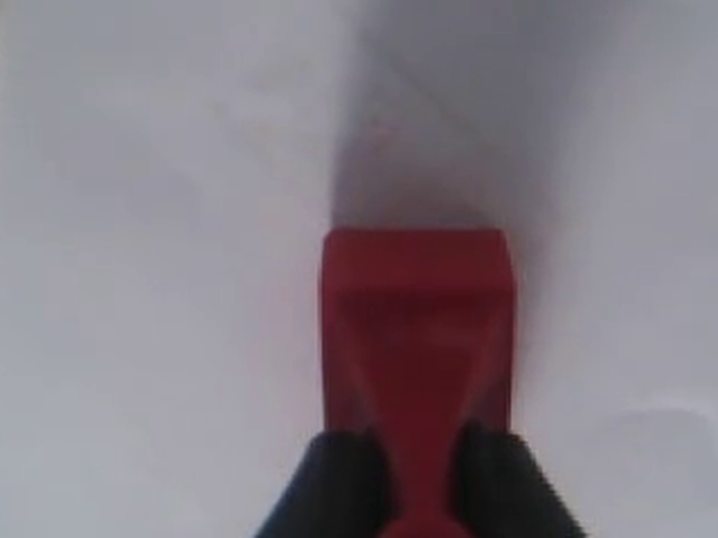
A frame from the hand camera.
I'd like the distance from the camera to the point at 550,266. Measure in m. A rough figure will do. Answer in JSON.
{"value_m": 0.13}
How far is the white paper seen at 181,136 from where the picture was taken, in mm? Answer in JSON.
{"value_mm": 127}
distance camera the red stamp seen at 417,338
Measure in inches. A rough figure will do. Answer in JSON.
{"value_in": 5}
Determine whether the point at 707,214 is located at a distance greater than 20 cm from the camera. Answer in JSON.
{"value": false}
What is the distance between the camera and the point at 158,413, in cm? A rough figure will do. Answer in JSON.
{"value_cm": 14}
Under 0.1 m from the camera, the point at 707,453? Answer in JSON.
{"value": false}
